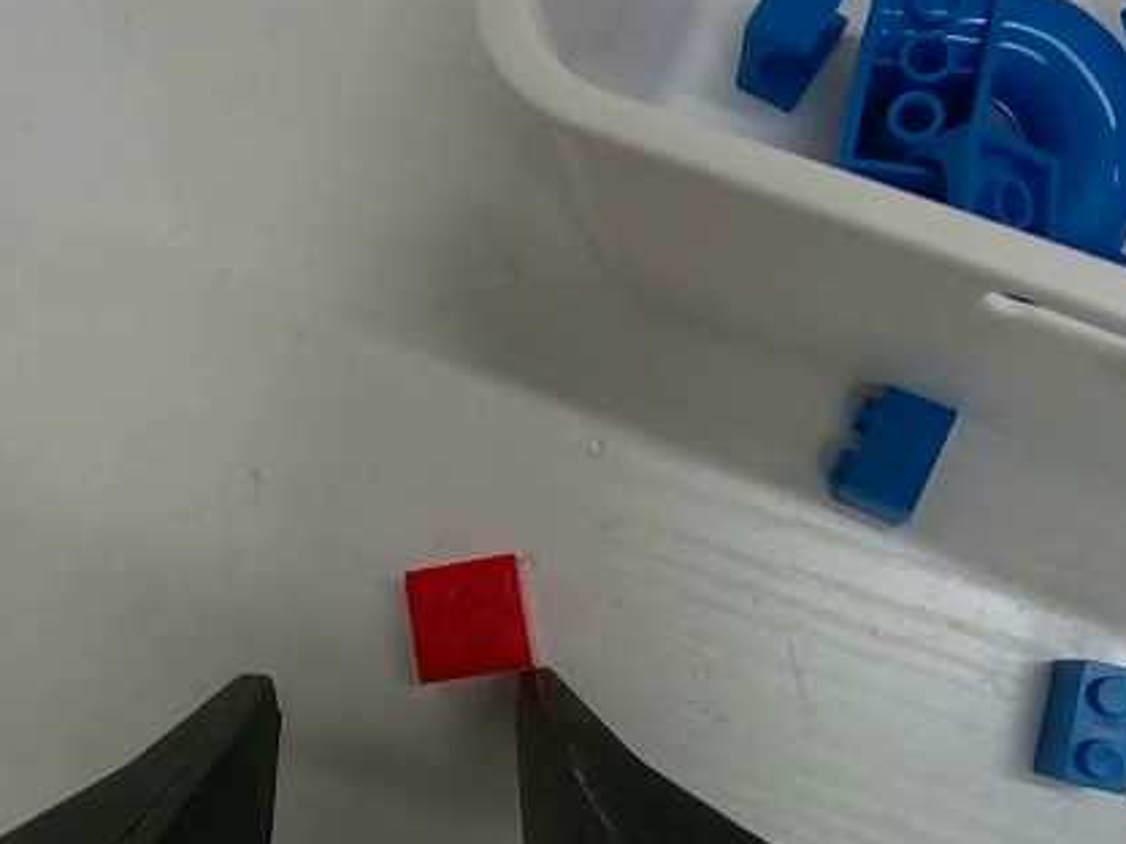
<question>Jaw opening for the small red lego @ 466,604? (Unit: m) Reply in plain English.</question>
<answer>The physical width of the small red lego @ 466,604 comes out to 0.016 m.</answer>
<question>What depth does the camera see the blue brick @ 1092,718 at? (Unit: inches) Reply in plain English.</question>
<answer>The camera sees the blue brick @ 1092,718 at a depth of 5.2 in.</answer>
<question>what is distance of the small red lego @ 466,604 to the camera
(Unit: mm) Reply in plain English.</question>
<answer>The small red lego @ 466,604 sits 148 mm from the camera.</answer>
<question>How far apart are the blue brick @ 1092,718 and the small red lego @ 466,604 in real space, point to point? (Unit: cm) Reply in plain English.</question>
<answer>The real-world distance between the blue brick @ 1092,718 and the small red lego @ 466,604 is approximately 8.0 cm.</answer>
